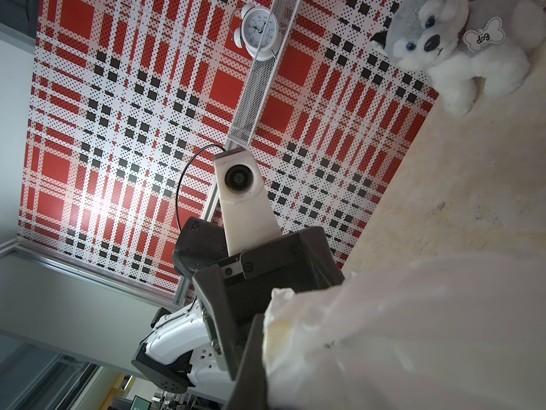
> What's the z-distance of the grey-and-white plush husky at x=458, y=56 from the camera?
374 mm
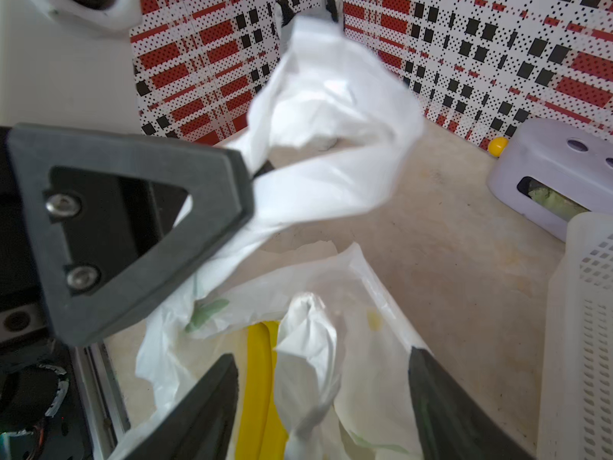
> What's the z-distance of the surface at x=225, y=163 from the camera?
66 mm
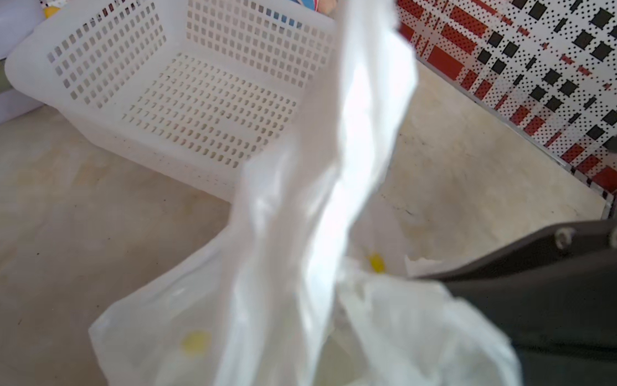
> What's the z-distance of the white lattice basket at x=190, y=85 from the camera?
507 mm
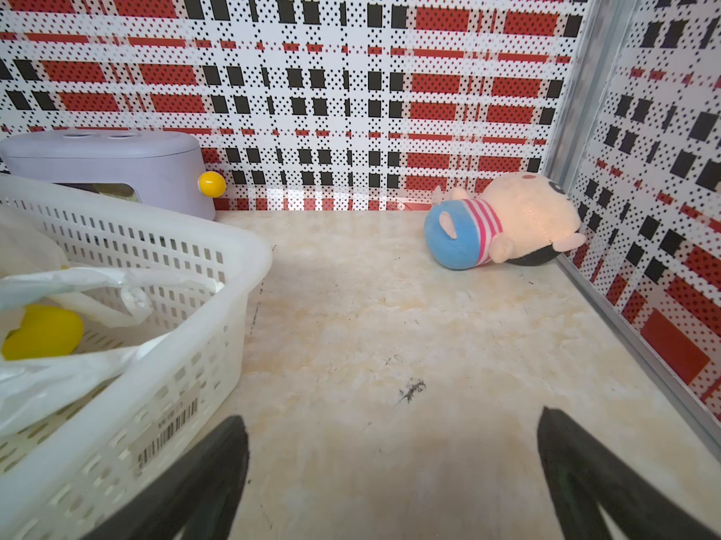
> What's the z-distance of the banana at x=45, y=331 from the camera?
219 mm
